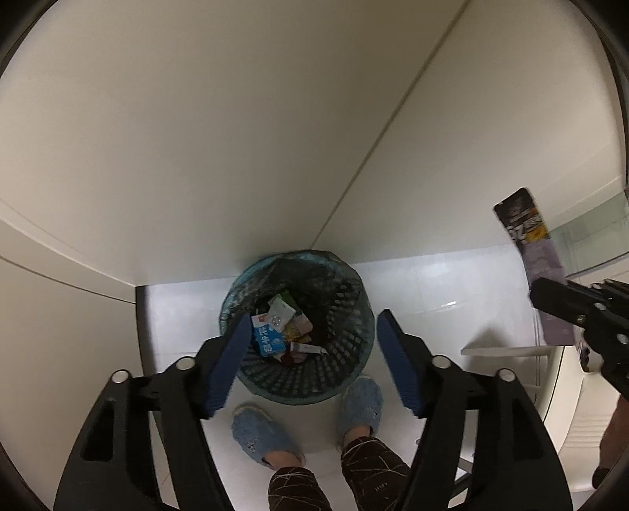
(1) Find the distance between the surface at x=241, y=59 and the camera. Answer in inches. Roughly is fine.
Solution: Maybe 4 inches.
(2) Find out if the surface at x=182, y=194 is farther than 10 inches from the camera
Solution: No.
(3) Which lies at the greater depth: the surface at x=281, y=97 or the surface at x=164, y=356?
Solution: The surface at x=164, y=356 sits farther back.
